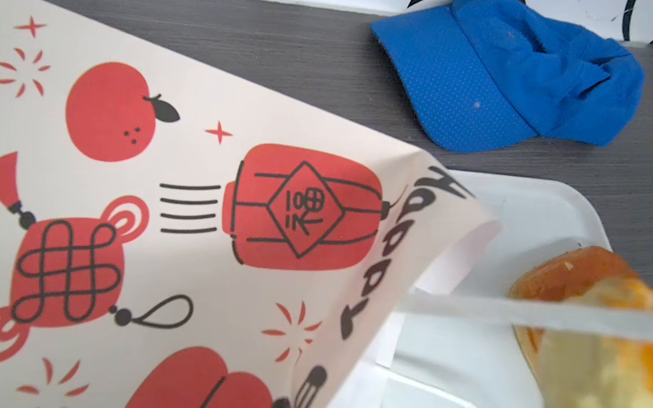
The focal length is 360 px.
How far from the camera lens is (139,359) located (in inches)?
4.91

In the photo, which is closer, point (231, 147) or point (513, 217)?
point (231, 147)

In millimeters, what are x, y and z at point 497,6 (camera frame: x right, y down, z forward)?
(163, -178, 370)

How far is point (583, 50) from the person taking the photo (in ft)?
1.296

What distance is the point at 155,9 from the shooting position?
1.021ft

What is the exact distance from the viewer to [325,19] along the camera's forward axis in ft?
1.202

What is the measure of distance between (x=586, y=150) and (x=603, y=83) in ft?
0.205

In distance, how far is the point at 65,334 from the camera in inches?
4.88

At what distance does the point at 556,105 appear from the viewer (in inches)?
13.88

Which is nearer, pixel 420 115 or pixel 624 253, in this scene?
pixel 420 115

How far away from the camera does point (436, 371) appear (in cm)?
24.0

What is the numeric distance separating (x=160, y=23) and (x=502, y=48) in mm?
300

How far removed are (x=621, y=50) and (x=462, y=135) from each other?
0.232 meters

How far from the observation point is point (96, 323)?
0.418ft

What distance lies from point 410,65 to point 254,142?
20.2cm

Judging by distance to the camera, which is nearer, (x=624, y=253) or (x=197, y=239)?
(x=197, y=239)

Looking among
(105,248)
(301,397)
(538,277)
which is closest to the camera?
(301,397)

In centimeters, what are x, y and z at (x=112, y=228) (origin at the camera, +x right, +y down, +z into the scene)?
(-9.2, 1.0, 14.3)

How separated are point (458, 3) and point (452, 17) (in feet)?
0.096

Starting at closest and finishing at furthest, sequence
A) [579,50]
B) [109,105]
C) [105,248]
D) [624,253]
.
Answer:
[105,248] → [109,105] → [624,253] → [579,50]

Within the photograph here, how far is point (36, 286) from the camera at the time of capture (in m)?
0.128

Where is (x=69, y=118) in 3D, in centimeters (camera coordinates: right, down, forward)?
(-11.9, -3.7, 15.4)

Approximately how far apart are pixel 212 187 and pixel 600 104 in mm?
372
